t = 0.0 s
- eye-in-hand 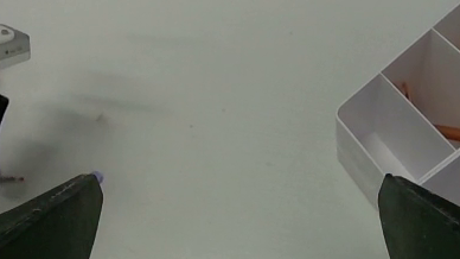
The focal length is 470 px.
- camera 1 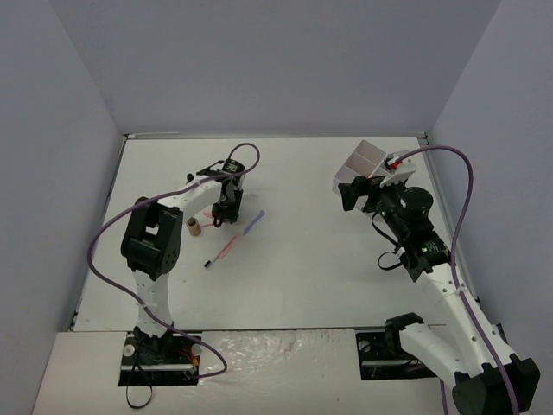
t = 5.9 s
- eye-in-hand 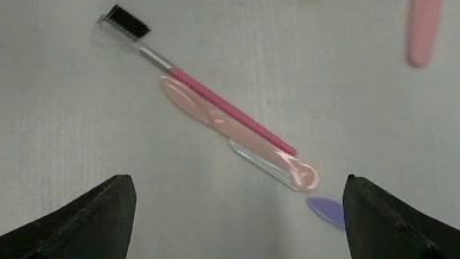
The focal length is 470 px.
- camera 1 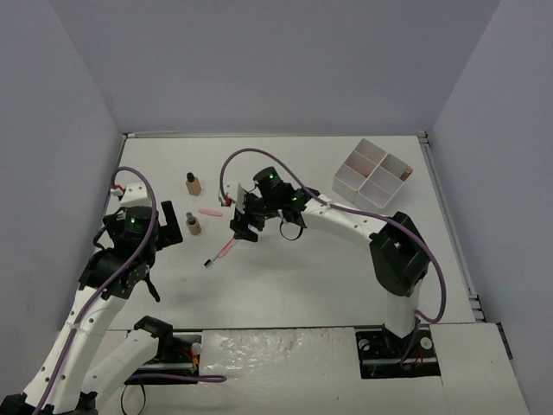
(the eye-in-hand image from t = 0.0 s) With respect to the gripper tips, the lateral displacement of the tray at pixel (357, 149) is 9.9 centimeters to the right.
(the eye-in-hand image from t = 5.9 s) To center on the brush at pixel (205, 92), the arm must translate left.
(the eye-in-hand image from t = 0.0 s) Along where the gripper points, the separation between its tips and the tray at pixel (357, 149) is 15.5 centimeters.
